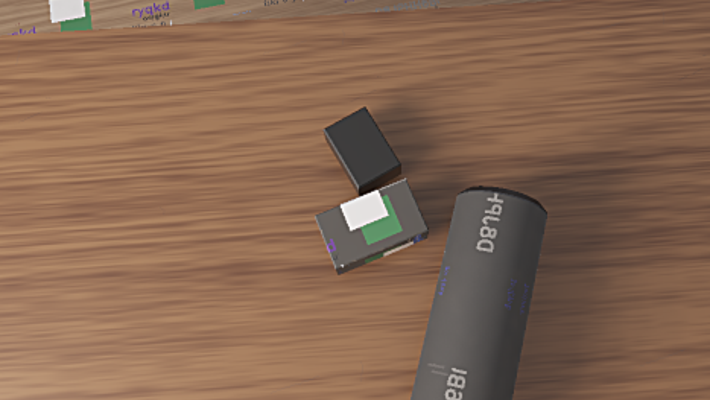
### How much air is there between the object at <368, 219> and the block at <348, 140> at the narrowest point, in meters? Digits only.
0.005

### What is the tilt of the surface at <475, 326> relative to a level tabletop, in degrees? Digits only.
6

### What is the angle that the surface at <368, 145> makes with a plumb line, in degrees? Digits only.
90

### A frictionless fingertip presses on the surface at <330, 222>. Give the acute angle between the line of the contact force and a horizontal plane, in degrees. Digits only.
90

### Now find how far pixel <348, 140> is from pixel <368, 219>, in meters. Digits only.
0.051

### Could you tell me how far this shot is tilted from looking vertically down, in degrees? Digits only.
15

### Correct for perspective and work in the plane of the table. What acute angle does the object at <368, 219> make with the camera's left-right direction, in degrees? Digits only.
22

